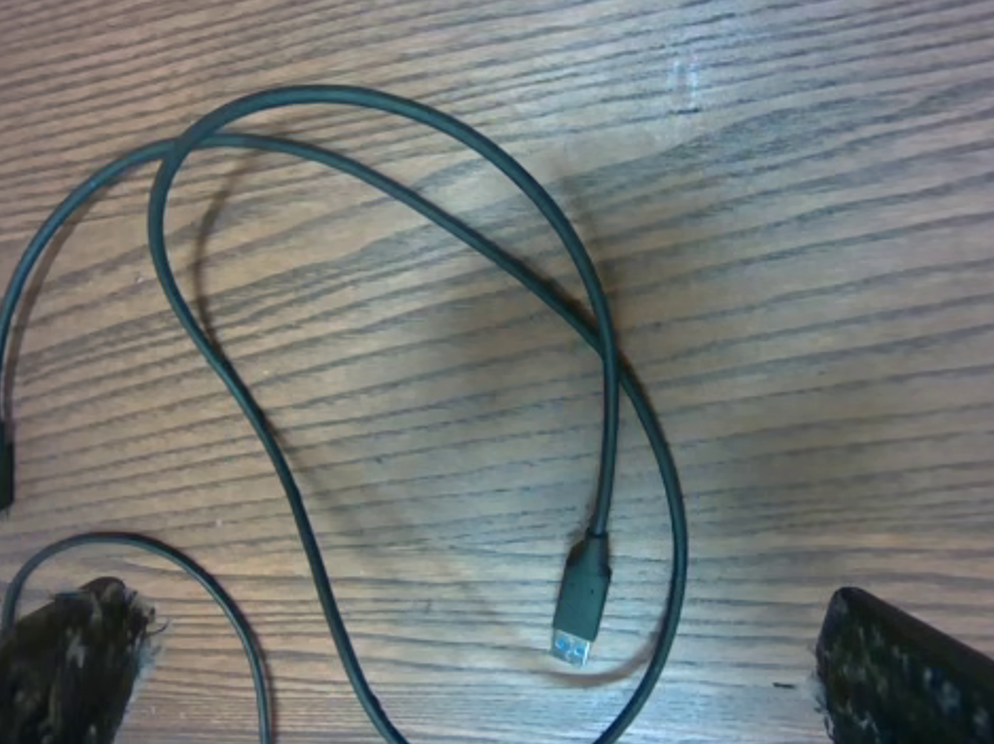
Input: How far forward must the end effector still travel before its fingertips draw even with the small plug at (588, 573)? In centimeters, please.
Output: Estimated 9.5 cm.
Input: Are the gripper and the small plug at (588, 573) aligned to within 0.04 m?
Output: Nope
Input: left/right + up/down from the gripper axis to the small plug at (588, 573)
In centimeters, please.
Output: It's 3.0 cm right and 7.5 cm down.
